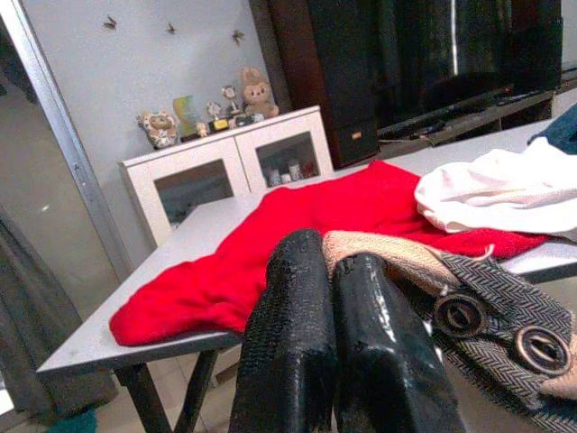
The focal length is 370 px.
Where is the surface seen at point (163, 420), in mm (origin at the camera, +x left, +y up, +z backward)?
(189, -303, -537)

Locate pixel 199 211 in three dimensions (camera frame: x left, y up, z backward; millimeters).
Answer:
(260, 13, -1035)

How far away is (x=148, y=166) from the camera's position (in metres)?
1.163

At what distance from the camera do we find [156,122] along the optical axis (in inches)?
57.76

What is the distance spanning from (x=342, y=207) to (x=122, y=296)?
0.400m

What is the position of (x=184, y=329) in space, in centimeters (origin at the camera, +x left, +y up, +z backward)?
(11.8, -12.6, -40.2)

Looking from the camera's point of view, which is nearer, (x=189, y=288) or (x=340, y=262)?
(x=340, y=262)

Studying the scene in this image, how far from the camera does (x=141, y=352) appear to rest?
0.403m

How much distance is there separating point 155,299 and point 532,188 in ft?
1.576

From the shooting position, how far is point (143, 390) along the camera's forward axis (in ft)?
1.638

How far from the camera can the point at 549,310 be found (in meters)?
0.085

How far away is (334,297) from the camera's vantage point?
72 millimetres

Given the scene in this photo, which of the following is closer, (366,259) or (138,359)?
(366,259)

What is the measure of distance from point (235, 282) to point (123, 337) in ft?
0.467

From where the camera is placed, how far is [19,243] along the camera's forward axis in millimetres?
1226

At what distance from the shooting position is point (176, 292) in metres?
0.486

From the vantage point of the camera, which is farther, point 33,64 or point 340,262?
point 33,64

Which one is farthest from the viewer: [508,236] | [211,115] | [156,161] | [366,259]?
[211,115]

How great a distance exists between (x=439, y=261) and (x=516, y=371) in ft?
0.092

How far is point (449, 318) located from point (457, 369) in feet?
0.035

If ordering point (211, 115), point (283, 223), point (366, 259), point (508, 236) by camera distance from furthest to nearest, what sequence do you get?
point (211, 115), point (283, 223), point (508, 236), point (366, 259)

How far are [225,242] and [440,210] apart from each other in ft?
1.201

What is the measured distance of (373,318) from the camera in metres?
0.063
